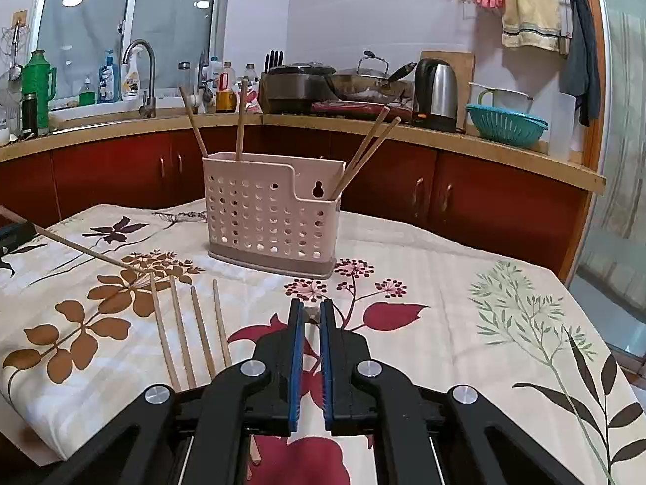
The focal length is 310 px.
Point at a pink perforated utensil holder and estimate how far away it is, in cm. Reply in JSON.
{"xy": [268, 214], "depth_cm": 38.3}
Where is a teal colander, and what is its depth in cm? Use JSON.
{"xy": [498, 124], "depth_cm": 79.0}
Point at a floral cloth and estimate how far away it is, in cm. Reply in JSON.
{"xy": [64, 335], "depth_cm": 24.1}
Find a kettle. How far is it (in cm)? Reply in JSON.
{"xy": [434, 79], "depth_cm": 77.6}
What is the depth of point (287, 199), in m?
0.37
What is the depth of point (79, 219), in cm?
54.3
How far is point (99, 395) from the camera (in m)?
0.19
